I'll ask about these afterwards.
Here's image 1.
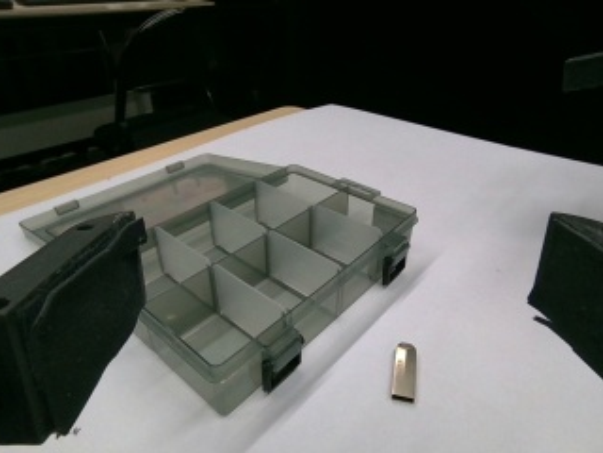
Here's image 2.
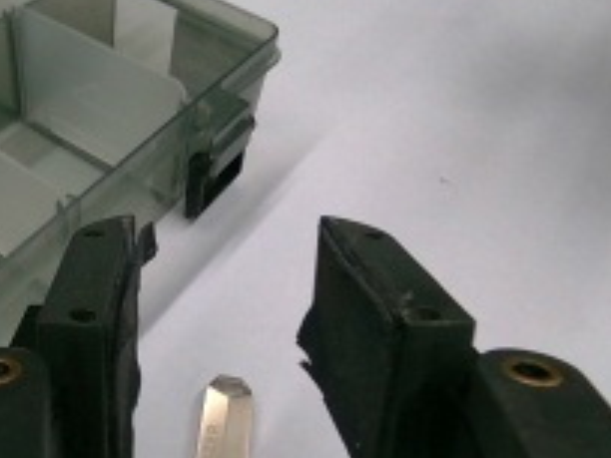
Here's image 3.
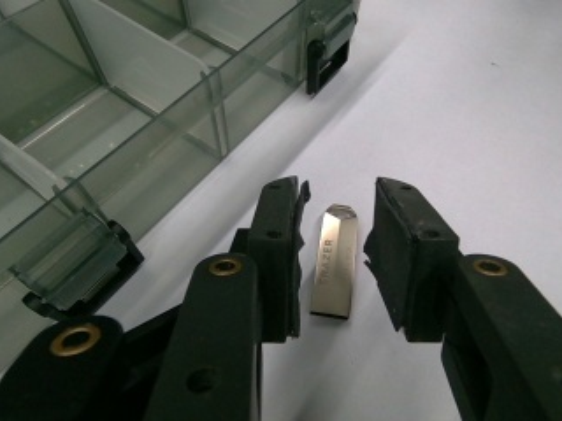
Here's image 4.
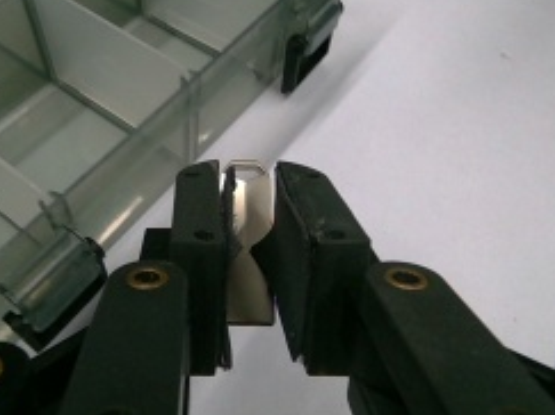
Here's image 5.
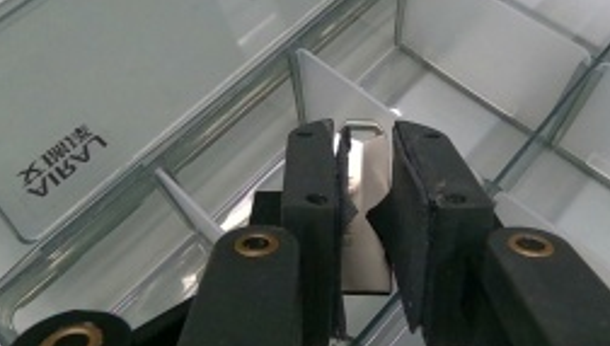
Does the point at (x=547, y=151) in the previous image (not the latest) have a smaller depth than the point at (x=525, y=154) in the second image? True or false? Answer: True.
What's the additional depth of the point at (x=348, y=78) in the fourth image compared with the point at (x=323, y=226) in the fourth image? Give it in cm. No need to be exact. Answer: 11
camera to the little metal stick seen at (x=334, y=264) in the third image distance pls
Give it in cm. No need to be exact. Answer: 12
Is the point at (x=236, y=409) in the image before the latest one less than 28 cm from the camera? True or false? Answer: True.
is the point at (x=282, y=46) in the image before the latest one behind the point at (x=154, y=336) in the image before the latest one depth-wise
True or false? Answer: True.
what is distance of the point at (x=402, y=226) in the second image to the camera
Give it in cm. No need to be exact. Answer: 22
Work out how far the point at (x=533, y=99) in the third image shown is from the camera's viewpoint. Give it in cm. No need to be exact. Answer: 17
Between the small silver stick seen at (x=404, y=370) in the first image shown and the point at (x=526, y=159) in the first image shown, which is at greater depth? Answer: point at (x=526, y=159) in the first image shown
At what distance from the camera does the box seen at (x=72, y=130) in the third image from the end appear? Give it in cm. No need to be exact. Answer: 15
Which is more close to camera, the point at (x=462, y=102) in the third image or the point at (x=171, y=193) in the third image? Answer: point at (x=171, y=193) in the third image
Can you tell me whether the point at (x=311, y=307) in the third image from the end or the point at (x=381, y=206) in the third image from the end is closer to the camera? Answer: point at (x=381, y=206) in the third image from the end
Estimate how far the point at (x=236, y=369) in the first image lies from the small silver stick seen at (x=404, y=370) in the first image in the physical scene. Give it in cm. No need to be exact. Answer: 10
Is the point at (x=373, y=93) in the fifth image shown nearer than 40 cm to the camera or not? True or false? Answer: True.
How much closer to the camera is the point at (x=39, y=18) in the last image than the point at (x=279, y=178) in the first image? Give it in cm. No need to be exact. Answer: 17
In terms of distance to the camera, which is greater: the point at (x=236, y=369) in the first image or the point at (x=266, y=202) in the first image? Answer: point at (x=266, y=202) in the first image
